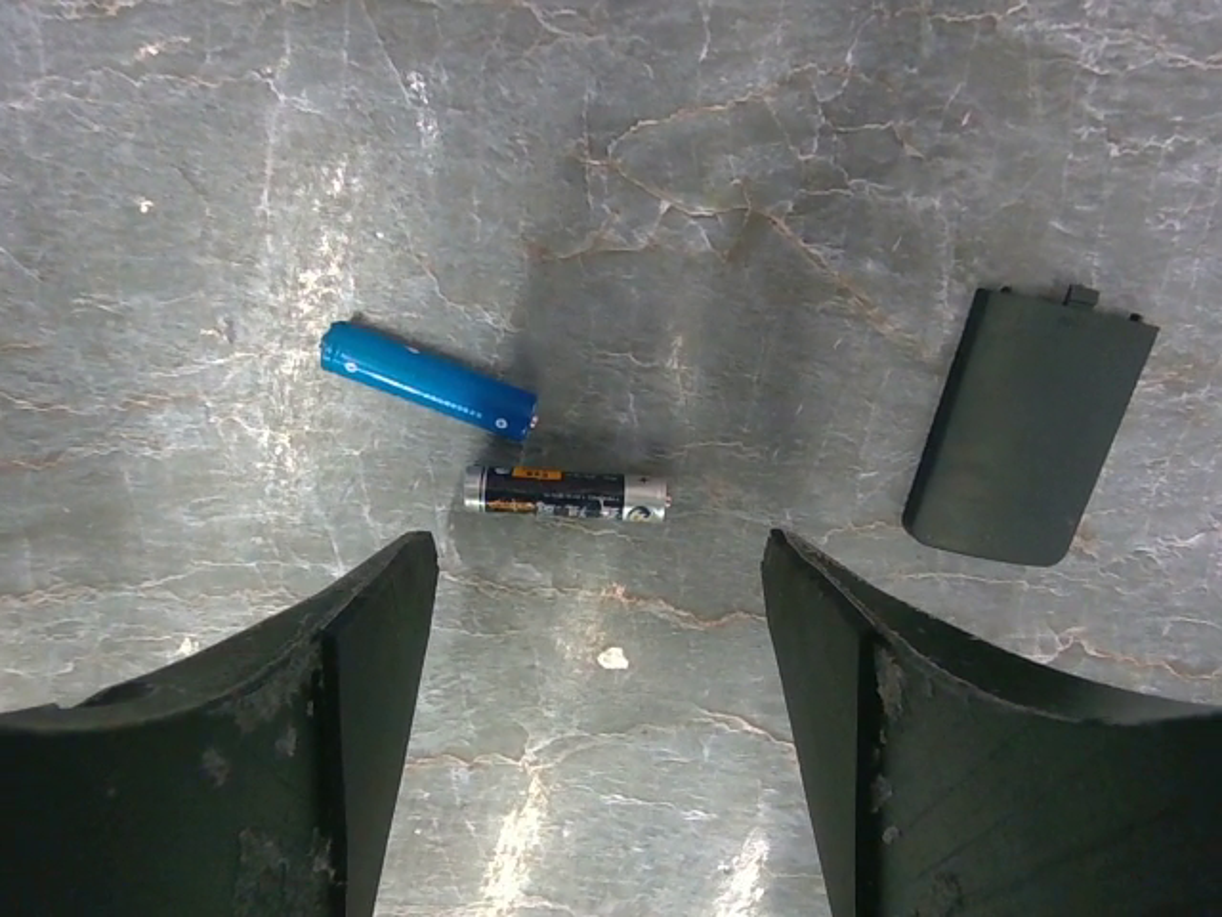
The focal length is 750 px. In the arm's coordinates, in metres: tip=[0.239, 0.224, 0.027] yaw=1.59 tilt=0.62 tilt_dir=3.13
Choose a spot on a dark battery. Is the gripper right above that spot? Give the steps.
Dark battery: pixel (541, 491)
Spot straight below the gripper: (594, 522)
Gap right in the image ≈ -0.011 m
Gap up in the image ≈ 0.011 m
Image right, in the arm's axes = (cos(yaw), sin(yaw)) = (cos(1.59), sin(1.59)) = (-0.019, 1.000)
Image up, in the arm's axes = (-sin(yaw), cos(yaw)) = (-1.000, -0.019)
Move = gap right · image right + gap up · image up = -0.011 · (-0.019, 1.000) + 0.011 · (-1.000, -0.019) = (-0.011, -0.011) m
Target = tip + move = (0.239, 0.224) + (-0.011, -0.011) = (0.228, 0.213) m
Distance to move = √((-0.011)² + (-0.011)²) = 0.016 m
Lined up (within 0.02 m)? 0.016 < 0.02, so yes
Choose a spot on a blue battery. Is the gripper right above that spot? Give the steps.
Blue battery: pixel (363, 354)
Spot straight below the gripper: (594, 522)
Gap right in the image ≈ -0.044 m
Gap up in the image ≈ 0.040 m
Image right, in the arm's axes = (cos(yaw), sin(yaw)) = (cos(1.59), sin(1.59)) = (-0.019, 1.000)
Image up, in the arm's axes = (-sin(yaw), cos(yaw)) = (-1.000, -0.019)
Move = gap right · image right + gap up · image up = -0.044 · (-0.019, 1.000) + 0.040 · (-1.000, -0.019) = (-0.039, -0.045) m
Target = tip + move = (0.239, 0.224) + (-0.039, -0.045) = (0.200, 0.179) m
Distance to move = √((-0.039)² + (-0.045)²) = 0.060 m
Lined up (within 0.02 m)? 0.060 ≥ 0.02, so no
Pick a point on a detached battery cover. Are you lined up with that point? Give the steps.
Detached battery cover: pixel (1045, 373)
Spot straight below the gripper: (594, 522)
Gap right in the image ≈ 0.094 m
Gap up in the image ≈ 0.033 m
Image right, in the arm's axes = (cos(yaw), sin(yaw)) = (cos(1.59), sin(1.59)) = (-0.019, 1.000)
Image up, in the arm's axes = (-sin(yaw), cos(yaw)) = (-1.000, -0.019)
Move = gap right · image right + gap up · image up = 0.094 · (-0.019, 1.000) + 0.033 · (-1.000, -0.019) = (-0.035, 0.093) m
Target = tip + move = (0.239, 0.224) + (-0.035, 0.093) = (0.204, 0.317) m
Distance to move = √((-0.035)² + 0.093²) = 0.099 m
Lined up (within 0.02 m)? 0.099 ≥ 0.02, so no
